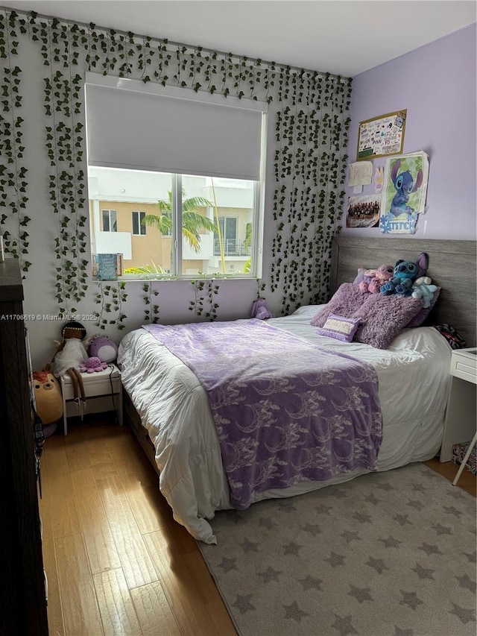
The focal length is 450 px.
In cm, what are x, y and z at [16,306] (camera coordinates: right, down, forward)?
(-43, -2, 87)

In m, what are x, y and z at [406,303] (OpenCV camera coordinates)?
(1.15, -0.10, 3.06)

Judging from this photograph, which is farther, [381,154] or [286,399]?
[381,154]

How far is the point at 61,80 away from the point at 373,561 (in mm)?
3447

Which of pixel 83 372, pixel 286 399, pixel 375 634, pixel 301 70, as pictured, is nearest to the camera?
pixel 375 634

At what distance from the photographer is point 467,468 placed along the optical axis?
107 inches

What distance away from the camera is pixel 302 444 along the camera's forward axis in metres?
2.34

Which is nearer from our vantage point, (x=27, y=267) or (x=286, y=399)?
(x=286, y=399)

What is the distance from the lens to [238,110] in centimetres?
370

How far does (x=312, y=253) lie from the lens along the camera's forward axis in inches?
166

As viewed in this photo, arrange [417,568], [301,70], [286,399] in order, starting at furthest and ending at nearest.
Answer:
[301,70] → [286,399] → [417,568]

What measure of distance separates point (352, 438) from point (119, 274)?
7.07 ft

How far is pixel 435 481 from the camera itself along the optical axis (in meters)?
2.59

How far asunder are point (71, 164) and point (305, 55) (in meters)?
1.98

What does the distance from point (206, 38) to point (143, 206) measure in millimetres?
1288

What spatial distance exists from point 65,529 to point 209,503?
0.69 m

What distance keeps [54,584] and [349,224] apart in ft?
11.4

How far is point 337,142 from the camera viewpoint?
4.07 m

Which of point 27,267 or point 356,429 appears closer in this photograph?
point 356,429

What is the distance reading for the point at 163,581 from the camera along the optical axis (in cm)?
183

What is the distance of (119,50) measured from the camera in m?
3.20

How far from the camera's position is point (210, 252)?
3.92m

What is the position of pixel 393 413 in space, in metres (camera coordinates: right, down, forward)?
(0.91, 0.56, 2.62)
